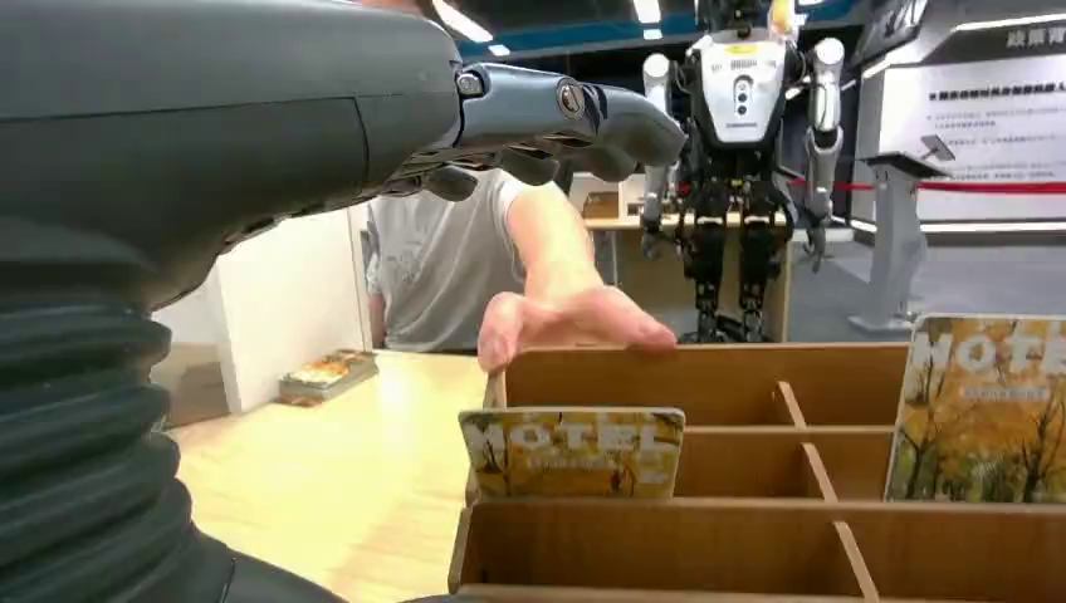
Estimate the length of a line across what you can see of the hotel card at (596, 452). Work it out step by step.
True size ≈ 5.6 cm
Opposite edges: (468, 452), (679, 452)
Size in the image = 679 − 468 = 211 px
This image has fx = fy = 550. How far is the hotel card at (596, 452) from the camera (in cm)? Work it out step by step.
Distance from the camera = focal length × true size ÷ size in the image = 550 × 5.6 ÷ 211 = 14.6 cm
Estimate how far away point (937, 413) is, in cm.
16.4
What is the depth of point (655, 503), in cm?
15.2
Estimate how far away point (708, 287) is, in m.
2.656
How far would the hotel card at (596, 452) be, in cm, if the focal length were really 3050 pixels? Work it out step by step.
Distance from the camera = focal length × true size ÷ size in the image = 3050 × 5.6 ÷ 211 = 80.9 cm
